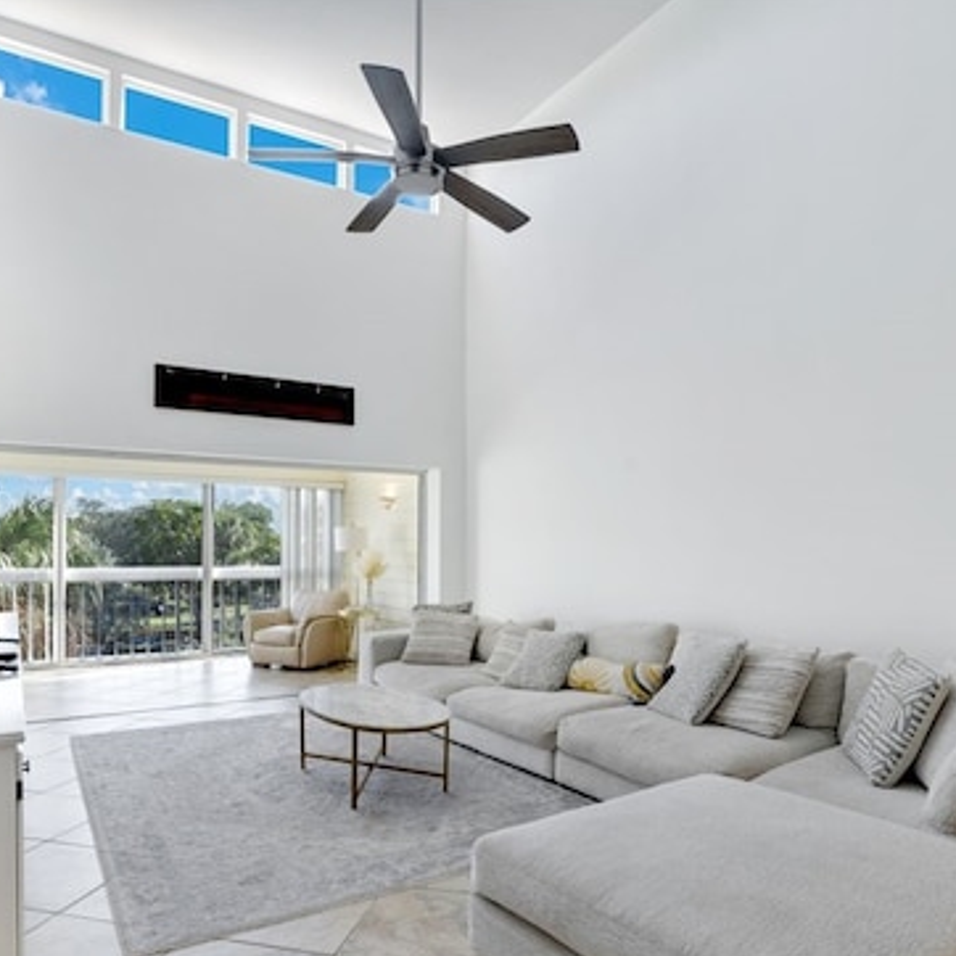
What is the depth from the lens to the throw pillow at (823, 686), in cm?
356.6
